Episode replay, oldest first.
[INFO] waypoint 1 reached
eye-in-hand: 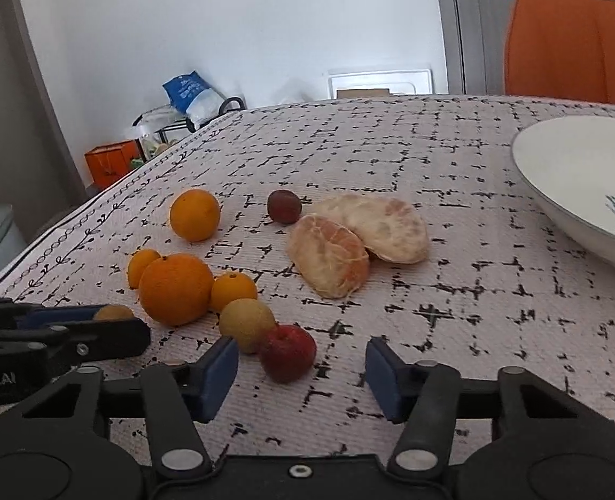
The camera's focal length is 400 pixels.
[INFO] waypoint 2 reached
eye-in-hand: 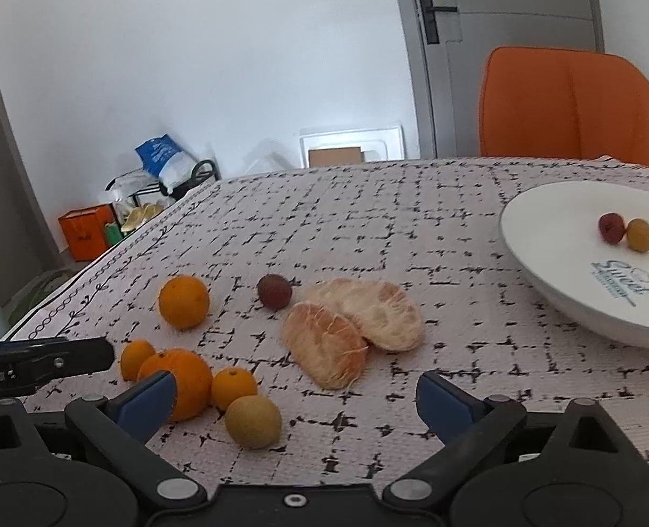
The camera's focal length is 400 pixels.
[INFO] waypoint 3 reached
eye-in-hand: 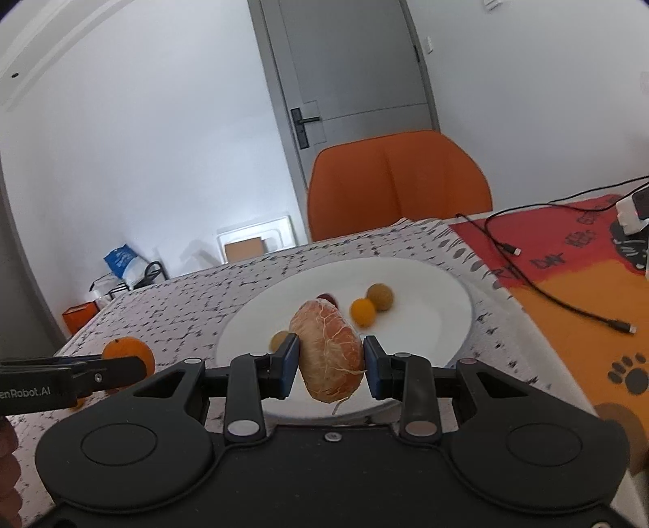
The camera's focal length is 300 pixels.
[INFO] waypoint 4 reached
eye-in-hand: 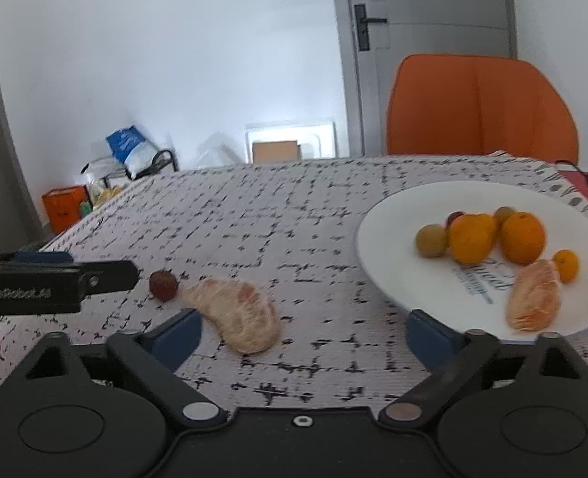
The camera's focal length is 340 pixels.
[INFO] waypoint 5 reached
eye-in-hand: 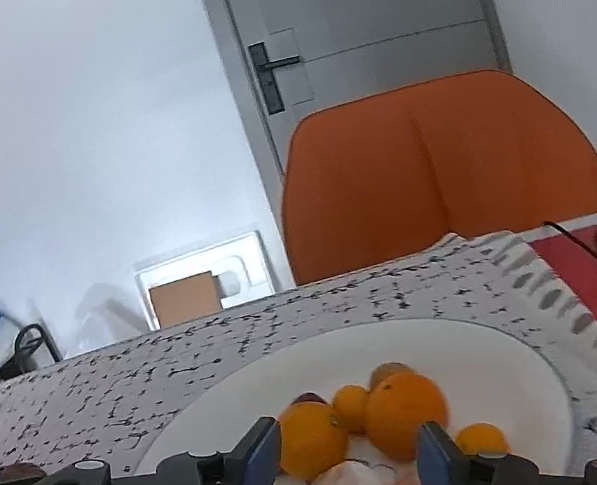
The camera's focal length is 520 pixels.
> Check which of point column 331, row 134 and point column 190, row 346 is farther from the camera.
Point column 331, row 134.
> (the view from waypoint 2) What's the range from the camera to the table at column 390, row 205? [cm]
38.7 cm.
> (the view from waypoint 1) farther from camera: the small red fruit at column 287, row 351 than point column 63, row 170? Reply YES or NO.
NO.
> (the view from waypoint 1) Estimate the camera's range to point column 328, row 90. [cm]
174.3 cm.
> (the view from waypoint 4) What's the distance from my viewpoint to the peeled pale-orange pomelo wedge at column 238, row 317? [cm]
21.5 cm.
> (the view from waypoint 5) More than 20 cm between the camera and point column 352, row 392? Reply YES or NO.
YES.
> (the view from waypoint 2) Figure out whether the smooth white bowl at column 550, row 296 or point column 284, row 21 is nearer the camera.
The smooth white bowl at column 550, row 296.
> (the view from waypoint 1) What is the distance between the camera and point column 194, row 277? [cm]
20.4 cm.
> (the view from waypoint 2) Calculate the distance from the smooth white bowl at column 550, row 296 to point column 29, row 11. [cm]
290.8 cm.
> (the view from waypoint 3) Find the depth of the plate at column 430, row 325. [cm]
23.1 cm.
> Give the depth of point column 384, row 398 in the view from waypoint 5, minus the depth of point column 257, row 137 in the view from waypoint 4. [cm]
-150.0 cm.
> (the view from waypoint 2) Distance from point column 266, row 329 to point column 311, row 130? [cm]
162.4 cm.
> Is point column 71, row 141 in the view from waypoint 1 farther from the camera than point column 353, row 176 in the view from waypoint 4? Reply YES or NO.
YES.
